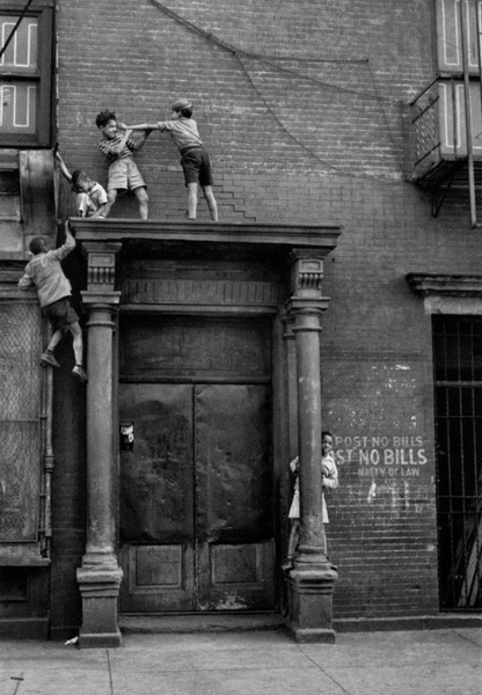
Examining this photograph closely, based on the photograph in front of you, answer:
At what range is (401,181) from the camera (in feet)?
36.3

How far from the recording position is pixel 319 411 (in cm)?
1007

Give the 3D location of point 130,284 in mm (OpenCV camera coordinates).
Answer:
(-1170, -672, 10352)

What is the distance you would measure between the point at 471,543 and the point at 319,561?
208 cm

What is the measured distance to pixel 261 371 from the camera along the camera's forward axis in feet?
35.7

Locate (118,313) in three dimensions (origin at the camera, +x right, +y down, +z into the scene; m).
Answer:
(-1.29, -0.35, 10.30)

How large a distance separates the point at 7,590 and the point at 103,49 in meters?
5.83

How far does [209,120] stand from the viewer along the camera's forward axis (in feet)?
35.4

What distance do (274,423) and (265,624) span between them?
214 centimetres

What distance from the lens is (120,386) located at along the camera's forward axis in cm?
1061

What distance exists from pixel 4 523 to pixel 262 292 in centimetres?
362

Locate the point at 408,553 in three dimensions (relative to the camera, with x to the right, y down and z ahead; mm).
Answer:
(1802, 2221, 10531)

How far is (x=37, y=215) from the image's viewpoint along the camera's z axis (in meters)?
10.3

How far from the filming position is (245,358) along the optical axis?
10.9 m

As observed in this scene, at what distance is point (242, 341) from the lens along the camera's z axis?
10.9m

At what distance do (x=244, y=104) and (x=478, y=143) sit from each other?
2.71m

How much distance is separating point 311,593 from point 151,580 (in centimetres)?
183

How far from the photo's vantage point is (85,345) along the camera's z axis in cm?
1010
